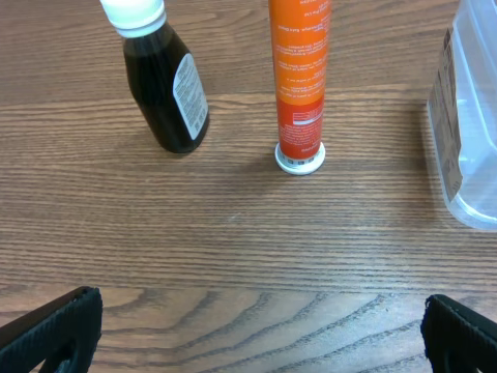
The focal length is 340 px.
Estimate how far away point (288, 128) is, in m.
0.20
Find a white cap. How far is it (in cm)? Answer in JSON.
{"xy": [132, 20], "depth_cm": 16.9}
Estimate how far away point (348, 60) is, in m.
0.29
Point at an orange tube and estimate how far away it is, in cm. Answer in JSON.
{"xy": [299, 17], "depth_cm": 13.7}
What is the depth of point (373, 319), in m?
0.18
